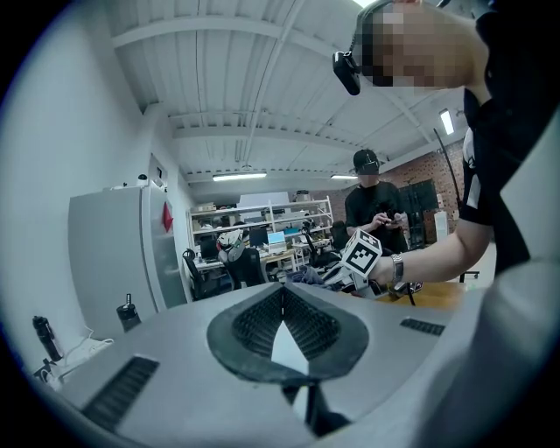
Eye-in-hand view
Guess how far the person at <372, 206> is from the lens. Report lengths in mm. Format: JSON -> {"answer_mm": 878}
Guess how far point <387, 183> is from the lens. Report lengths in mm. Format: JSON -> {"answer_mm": 872}
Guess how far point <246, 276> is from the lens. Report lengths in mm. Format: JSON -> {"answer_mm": 1441}
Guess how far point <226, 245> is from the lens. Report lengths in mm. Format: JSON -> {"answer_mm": 1291}
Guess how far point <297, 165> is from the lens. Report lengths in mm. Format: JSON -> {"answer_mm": 3612}
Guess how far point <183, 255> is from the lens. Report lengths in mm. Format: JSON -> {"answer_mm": 1671}
